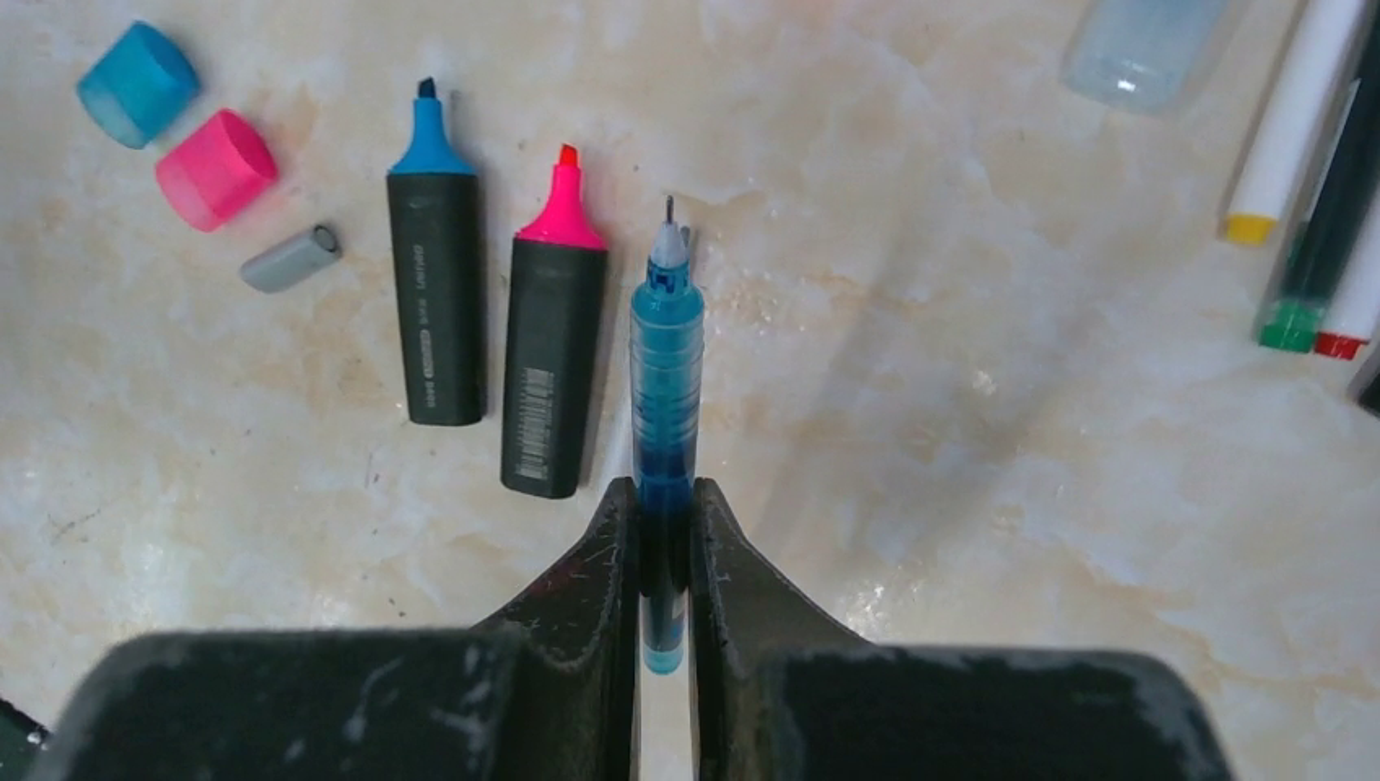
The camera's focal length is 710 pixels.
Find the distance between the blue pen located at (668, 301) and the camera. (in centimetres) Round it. 9 cm
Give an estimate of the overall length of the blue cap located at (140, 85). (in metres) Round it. 0.04 m
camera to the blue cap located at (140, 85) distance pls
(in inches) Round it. 9 in
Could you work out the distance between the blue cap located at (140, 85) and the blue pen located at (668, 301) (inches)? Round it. 9 in
